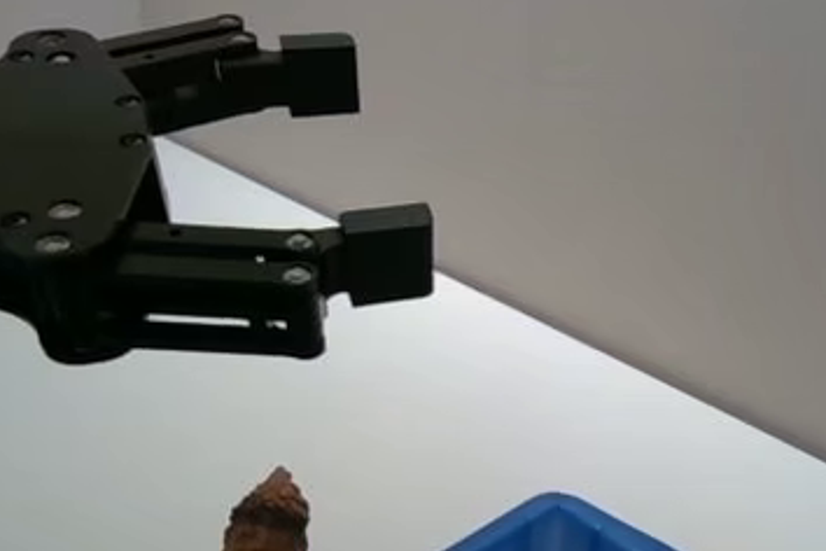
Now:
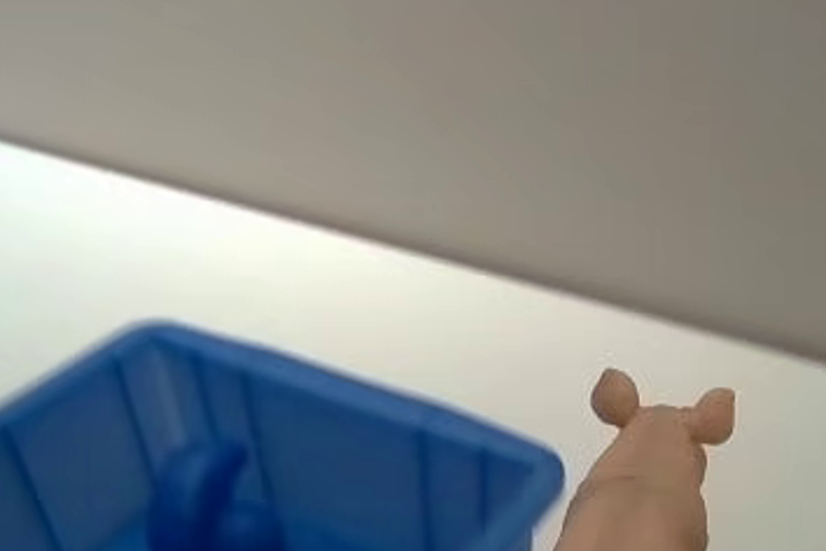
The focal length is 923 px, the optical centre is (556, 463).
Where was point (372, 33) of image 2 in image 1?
[763, 225]
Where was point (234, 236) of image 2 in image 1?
[584, 377]
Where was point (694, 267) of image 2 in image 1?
out of view
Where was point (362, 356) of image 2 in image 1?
[700, 528]
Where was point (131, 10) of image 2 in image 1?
[538, 162]
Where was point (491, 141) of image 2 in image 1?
out of view
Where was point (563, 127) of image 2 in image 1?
out of view
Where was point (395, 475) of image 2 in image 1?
out of view
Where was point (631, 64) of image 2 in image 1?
out of view
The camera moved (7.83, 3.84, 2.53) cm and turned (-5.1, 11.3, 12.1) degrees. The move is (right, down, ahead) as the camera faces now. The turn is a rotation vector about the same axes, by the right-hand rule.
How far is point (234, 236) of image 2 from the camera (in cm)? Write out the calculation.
Match in image 1: (584, 377)
Lens distortion: small
Without the rotation = (584, 377) rotated by (5.1, -11.3, -12.1) degrees = (373, 307)
Disparity in x = 373 - 234 = 139 px
Pixels from centre = 373 - 556 = -183 px
Depth = (focal length · move right - pixels from centre · move ahead) / disparity = (923 · 7.83 - (-183) · 2.53) / 139 = (7227.09 - (-462.99)) / 139 = 7690.08 / 139 = 55.3 cm
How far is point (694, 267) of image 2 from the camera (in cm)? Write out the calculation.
Match in image 1: out of view, so can't triangulate
Estimated depth ≈ 48.4 cm
